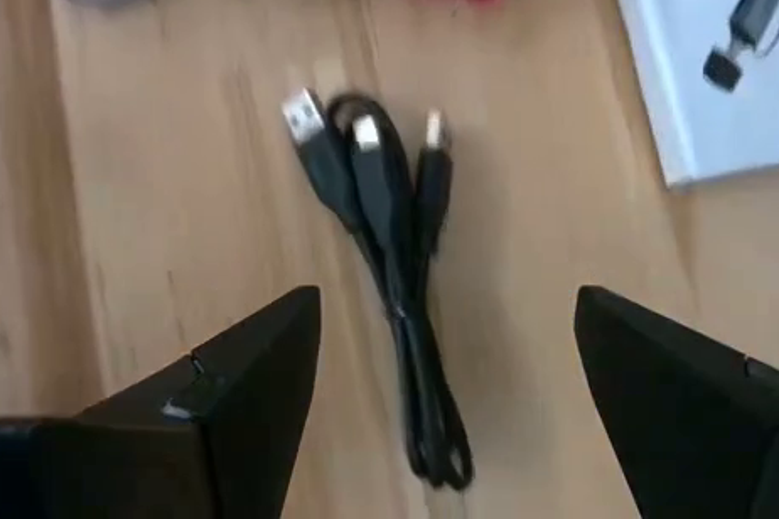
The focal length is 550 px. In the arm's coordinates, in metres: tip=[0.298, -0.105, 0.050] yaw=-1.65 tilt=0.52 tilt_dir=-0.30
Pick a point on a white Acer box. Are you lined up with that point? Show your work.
White Acer box: at (764, 83)
Going straight down, the gripper lands at: (423, 312)
Offset right in the image ≈ 0.115 m
Offset up in the image ≈ 0.075 m
Image right, in the arm's axes = (cos(yaw), sin(yaw)) = (cos(-1.65), sin(-1.65)) = (-0.079, -0.997)
Image up, in the arm's axes = (-sin(yaw), cos(yaw)) = (0.997, -0.079)
Move = offset right × image right + offset up × image up = 0.115 × (-0.079, -0.997) + 0.075 × (0.997, -0.079) = (0.066, -0.121) m
New position = tip + move = (0.298, -0.105) + (0.066, -0.121) = (0.364, -0.226) m
Length of the move = √(0.066² + (-0.121)²) = 0.138 m
Lined up (within 0.02 m)? 0.138 ≥ 0.02, so no
